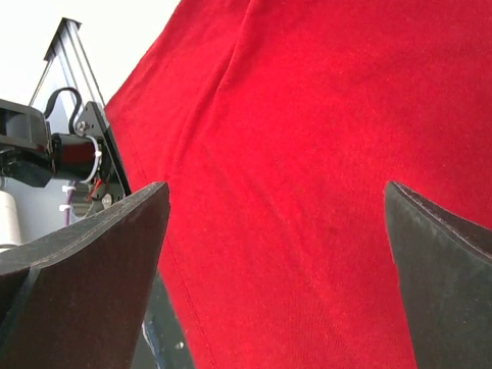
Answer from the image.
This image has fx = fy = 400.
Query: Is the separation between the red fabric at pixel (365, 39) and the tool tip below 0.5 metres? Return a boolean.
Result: True
